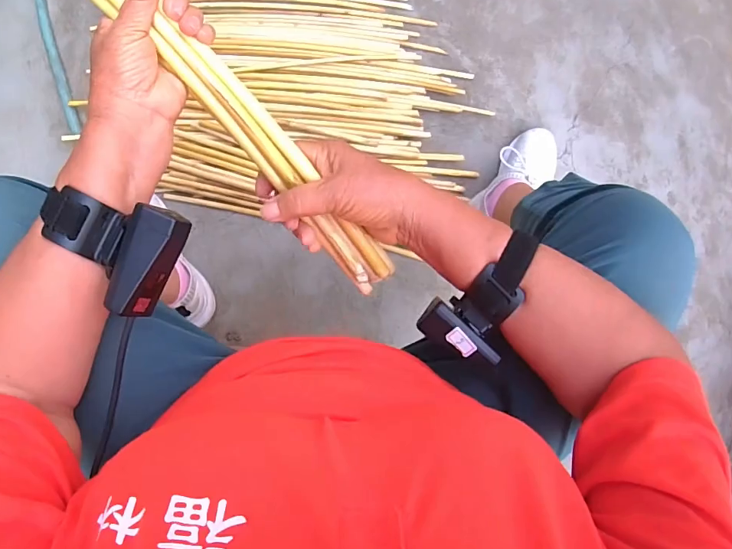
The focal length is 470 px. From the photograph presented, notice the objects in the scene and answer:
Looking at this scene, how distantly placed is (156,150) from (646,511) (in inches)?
14.25

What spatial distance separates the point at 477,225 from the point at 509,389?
0.461ft

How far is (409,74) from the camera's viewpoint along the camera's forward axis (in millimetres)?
773

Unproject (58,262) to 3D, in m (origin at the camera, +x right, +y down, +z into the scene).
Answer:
(-0.180, -0.010, 0.237)

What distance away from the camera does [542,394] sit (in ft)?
1.17

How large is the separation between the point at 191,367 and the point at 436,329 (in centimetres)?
20.4

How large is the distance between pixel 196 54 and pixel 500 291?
0.26 meters

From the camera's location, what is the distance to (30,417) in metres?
0.22

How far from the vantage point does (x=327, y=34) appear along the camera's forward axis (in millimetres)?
758

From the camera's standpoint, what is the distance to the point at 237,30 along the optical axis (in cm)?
73.5

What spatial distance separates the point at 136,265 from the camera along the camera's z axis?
0.821 ft

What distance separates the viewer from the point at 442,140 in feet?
2.56

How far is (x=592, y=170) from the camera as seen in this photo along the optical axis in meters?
0.85

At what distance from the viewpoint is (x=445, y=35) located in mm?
802

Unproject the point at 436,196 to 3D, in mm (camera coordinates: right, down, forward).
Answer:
(50, -54, 326)

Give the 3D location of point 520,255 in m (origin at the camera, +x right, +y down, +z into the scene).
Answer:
(0.109, -0.014, 0.319)
